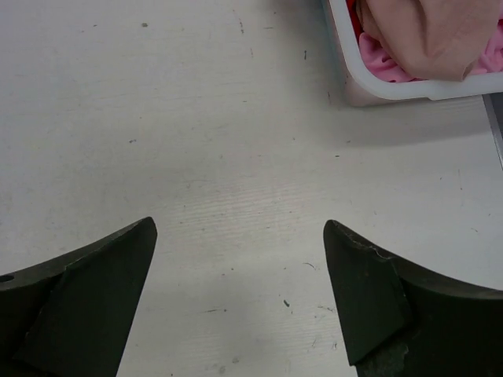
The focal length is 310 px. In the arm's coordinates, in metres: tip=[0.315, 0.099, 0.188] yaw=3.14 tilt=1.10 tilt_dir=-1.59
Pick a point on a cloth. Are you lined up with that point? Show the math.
Cloth: at (435, 38)
Where the gripper would land if lowered vertically: (239, 243)
Gap right in the image: about 0.159 m
Gap up in the image: about 0.161 m
Image right, in the arm's axes = (cos(yaw), sin(yaw)) = (cos(3.14), sin(3.14)) = (-1.000, 0.002)
Image up, in the arm's axes = (-sin(yaw), cos(yaw)) = (-0.002, -1.000)
Move = gap right * image right + gap up * image up = 0.159 * (-1.000, 0.002) + 0.161 * (-0.002, -1.000) = (-0.159, -0.161) m
Target = tip + move = (0.315, 0.099) + (-0.159, -0.161) = (0.156, -0.062) m
Distance to move = sqrt((-0.159)^2 + (-0.161)^2) = 0.226 m
Lined up (within 0.02 m)? 0.226 >= 0.02, so no
